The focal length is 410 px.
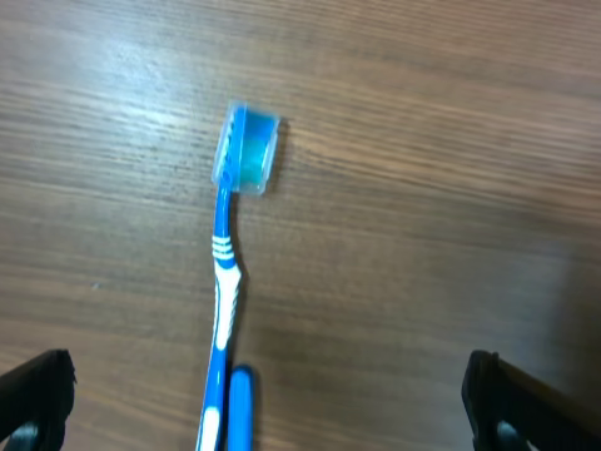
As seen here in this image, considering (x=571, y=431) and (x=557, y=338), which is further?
(x=557, y=338)

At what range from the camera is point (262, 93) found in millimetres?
175

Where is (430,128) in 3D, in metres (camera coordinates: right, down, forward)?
(0.055, -0.041, 0.177)

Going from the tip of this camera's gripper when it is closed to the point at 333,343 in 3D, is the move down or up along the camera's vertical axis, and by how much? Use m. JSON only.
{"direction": "down", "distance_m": 0.021}

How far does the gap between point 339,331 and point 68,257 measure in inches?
5.22

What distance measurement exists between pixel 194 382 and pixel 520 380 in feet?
0.51

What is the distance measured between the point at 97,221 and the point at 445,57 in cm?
16.9

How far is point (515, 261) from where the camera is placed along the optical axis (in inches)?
7.25

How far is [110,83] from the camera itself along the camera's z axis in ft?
0.57

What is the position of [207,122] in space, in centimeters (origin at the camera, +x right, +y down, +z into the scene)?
(-4.1, -4.6, 17.7)

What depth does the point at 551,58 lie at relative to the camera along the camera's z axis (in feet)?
0.57

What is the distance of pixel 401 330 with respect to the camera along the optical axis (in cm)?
18.9

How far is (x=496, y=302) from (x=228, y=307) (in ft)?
0.39

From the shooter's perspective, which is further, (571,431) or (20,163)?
(20,163)

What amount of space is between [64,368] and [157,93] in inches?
4.99

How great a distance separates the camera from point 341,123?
177mm

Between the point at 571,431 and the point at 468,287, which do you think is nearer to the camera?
the point at 571,431

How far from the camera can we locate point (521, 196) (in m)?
0.18

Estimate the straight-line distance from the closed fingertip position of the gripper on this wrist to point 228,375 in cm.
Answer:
10.6

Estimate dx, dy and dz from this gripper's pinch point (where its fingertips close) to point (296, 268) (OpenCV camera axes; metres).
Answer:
(0.006, -0.014, 0.090)

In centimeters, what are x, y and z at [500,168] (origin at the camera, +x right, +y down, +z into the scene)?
(8.5, -2.4, 17.9)

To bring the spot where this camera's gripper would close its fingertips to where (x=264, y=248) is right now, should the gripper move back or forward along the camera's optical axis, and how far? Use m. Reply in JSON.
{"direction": "forward", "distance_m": 0.089}

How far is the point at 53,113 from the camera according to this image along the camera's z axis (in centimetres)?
17.7

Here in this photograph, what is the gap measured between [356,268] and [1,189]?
0.557 ft

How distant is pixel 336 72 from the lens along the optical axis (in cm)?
17.4
